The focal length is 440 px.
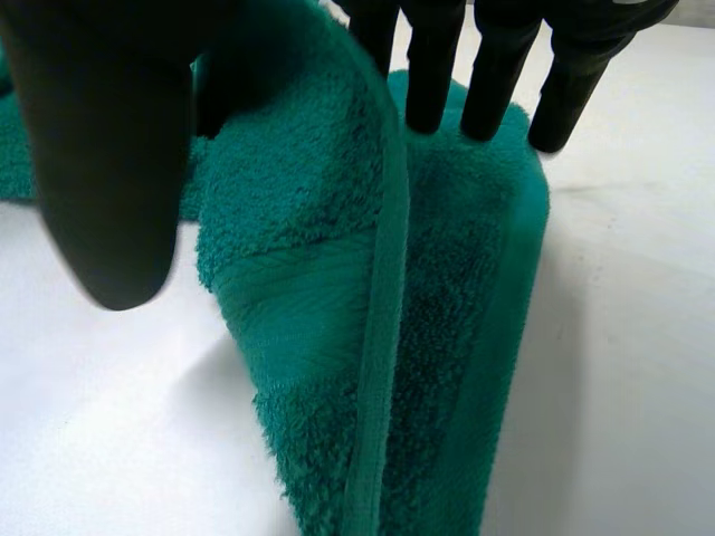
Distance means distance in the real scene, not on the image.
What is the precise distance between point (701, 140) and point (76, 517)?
36.9cm

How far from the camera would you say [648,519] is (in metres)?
0.113

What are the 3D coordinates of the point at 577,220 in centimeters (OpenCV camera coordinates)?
(10.6, -2.1, 20.7)

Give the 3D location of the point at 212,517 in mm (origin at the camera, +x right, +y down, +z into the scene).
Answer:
(-41, 73, 126)

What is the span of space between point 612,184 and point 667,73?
0.797 feet

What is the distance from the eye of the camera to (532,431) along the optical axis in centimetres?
13.0

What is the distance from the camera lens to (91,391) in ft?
0.500

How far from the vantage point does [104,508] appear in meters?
0.128

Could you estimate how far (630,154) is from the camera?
26.0 centimetres

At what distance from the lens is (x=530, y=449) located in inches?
4.97

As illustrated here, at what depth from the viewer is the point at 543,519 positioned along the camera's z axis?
0.114 meters

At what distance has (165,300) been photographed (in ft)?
0.581

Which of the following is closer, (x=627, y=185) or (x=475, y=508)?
(x=475, y=508)

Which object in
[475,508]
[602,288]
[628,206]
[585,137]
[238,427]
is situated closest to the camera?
[475,508]

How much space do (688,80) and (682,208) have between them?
233 millimetres

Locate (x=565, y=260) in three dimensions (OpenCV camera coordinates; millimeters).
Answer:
(90, -2, 185)

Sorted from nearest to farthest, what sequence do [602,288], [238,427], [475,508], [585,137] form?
[475,508] → [238,427] → [602,288] → [585,137]

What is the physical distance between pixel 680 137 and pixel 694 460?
23.5 cm

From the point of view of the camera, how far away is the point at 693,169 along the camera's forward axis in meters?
0.246

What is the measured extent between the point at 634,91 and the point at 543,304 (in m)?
0.280

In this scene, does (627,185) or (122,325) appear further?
(627,185)

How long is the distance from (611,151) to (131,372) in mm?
278
